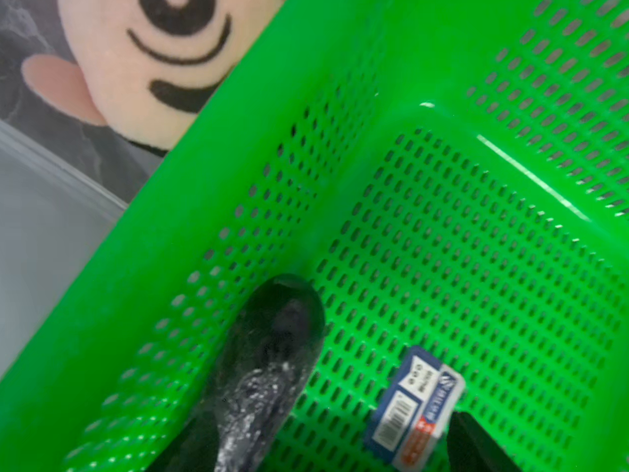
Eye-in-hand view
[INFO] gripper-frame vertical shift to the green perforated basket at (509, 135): up by 52 millimeters
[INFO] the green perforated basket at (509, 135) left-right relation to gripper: right
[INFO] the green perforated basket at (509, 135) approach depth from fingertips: 132 millimeters
